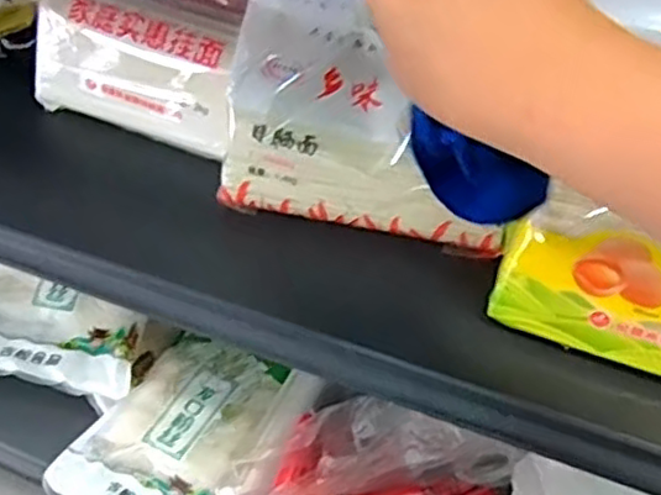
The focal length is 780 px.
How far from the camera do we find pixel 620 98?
272mm

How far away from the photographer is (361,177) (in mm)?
614

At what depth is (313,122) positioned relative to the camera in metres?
0.612

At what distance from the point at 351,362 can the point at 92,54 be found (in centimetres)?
38.8

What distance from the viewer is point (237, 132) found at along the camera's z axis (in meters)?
0.622

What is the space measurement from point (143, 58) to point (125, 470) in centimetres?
39.4

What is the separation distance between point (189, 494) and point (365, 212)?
316 mm

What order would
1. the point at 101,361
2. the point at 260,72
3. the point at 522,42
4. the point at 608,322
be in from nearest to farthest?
1. the point at 522,42
2. the point at 608,322
3. the point at 260,72
4. the point at 101,361

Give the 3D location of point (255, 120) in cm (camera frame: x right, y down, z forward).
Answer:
(-6.0, -10.1, 61.6)

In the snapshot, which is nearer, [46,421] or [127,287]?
[127,287]

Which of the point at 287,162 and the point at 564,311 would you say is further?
the point at 287,162

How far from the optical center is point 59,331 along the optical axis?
804 millimetres

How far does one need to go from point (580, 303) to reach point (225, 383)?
394 mm

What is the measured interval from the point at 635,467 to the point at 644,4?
0.313 metres

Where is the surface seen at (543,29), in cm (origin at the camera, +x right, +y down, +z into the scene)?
(7.6, -7.8, 28.3)

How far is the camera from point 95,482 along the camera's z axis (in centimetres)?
74.0

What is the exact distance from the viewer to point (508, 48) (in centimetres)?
28.3

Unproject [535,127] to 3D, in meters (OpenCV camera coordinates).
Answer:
(0.073, -0.043, 0.283)

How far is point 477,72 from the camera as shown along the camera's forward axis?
28.8cm

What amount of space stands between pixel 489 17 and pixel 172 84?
1.521ft

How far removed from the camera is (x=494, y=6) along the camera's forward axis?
286 millimetres

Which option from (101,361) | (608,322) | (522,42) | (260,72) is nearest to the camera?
(522,42)

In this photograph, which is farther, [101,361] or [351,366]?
[101,361]
